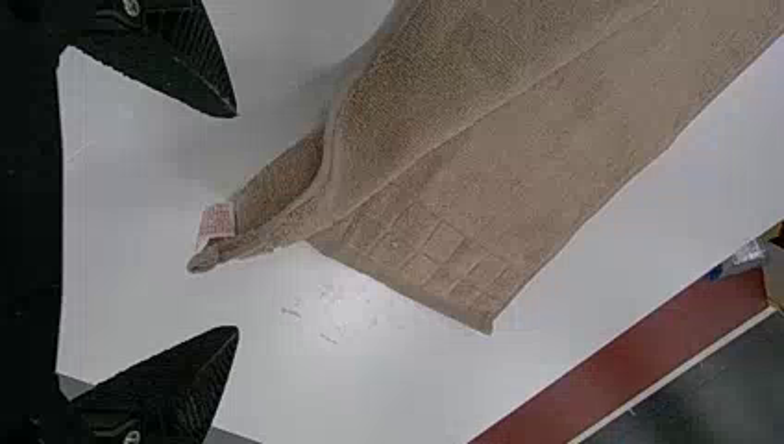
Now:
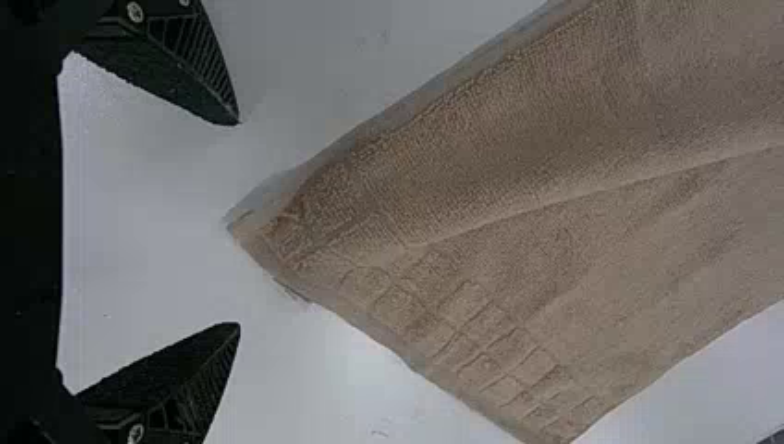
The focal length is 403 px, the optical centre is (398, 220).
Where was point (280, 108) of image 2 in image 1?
out of view
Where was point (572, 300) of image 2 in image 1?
[465, 166]
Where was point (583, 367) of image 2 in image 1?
[491, 237]
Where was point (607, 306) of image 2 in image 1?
[500, 170]
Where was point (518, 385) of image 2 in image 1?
[432, 262]
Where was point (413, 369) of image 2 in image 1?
[325, 253]
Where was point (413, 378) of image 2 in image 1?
[328, 264]
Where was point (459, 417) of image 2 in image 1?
[384, 302]
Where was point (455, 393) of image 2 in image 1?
[374, 275]
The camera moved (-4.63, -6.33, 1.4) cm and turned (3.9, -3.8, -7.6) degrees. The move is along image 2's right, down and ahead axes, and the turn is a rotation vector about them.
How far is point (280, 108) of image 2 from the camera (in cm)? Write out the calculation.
In image 1: out of view, so can't triangulate
Estimated depth ≈ 18.2 cm
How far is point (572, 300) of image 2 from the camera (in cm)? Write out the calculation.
In image 1: (465, 166)
Lens distortion: small
Without the rotation = (465, 166) rotated by (-3.9, 3.8, 7.6) degrees = (497, 204)
Shift in y = 204 - 300 = -96 px
Pixels from centre = 204 - 220 = -16 px
Depth = (focal length × move down - pixels from centre × move ahead) / shift = (403 × (-6.33) - (-16) × 1.4) / (-96) = (-2550.99 - (-22.4)) / (-96) = -2528.59 / (-96) = 26.3 cm
